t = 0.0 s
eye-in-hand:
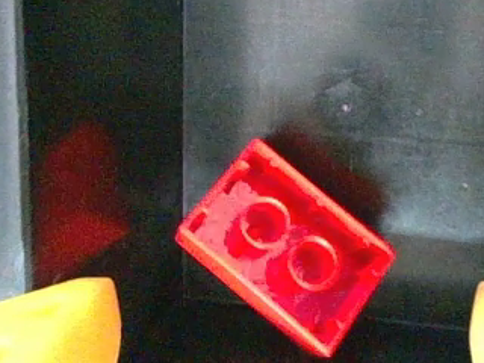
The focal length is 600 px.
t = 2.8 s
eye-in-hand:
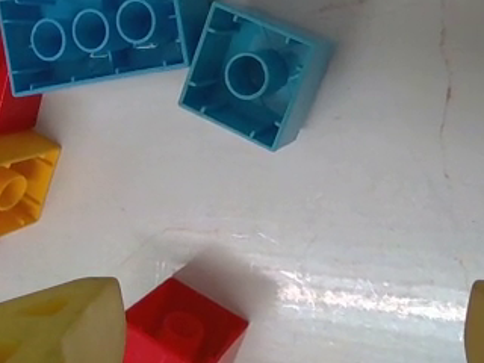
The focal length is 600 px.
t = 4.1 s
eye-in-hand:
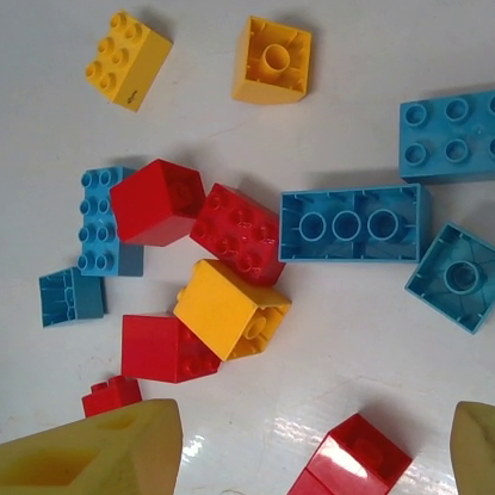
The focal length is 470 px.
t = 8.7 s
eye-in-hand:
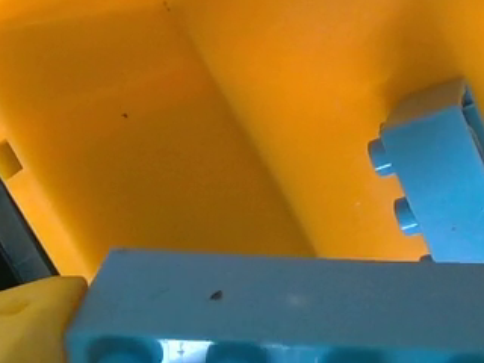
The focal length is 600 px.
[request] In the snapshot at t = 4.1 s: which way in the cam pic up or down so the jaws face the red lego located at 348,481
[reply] Down.
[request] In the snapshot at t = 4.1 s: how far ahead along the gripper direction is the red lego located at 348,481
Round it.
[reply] 2 inches.
